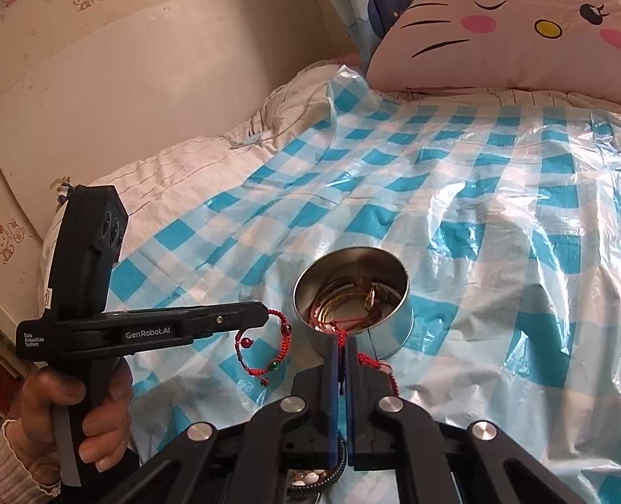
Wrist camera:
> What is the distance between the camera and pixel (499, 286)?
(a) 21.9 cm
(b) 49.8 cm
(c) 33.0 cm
a
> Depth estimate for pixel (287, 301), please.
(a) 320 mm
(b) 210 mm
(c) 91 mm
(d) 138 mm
a
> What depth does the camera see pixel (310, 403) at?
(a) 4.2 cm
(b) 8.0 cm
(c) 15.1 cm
b
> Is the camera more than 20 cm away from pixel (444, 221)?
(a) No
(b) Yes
b
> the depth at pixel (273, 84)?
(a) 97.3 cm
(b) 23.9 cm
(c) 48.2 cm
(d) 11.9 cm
a
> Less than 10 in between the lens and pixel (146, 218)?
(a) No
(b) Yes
a
